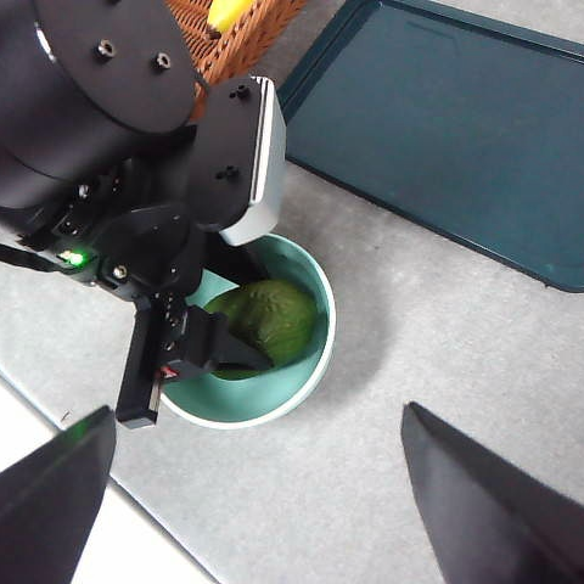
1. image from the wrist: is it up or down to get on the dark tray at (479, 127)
up
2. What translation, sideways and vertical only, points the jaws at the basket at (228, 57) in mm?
21 left / 85 up
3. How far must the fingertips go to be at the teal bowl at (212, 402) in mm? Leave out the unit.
213
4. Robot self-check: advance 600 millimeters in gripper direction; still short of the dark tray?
no
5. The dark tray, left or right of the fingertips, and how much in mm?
151 right
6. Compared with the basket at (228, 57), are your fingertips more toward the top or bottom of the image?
bottom
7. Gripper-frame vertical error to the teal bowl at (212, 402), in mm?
111 down
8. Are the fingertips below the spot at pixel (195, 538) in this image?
no
